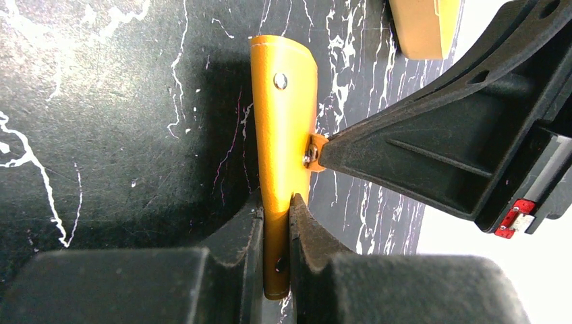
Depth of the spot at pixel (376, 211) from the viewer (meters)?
around 0.34m
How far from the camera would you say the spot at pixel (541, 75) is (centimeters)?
around 12cm
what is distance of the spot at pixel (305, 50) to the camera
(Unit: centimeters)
around 12cm
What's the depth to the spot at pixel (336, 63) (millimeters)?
around 208mm
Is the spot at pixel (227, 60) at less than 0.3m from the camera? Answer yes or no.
yes
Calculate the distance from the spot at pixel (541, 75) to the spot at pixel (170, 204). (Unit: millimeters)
around 159mm
